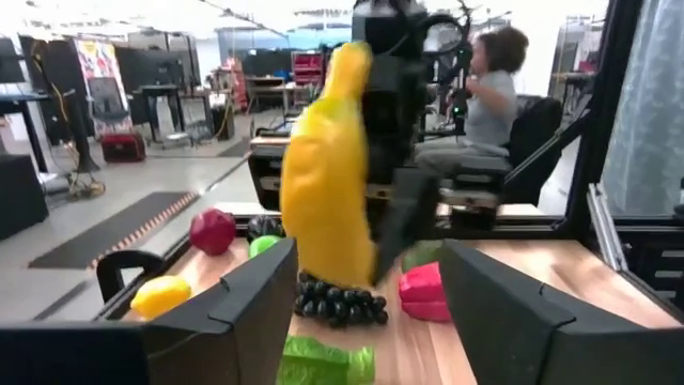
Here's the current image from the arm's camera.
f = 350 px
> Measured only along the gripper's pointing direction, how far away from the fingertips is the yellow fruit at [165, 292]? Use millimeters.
278
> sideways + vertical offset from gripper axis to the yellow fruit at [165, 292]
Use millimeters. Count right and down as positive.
[-243, 214]
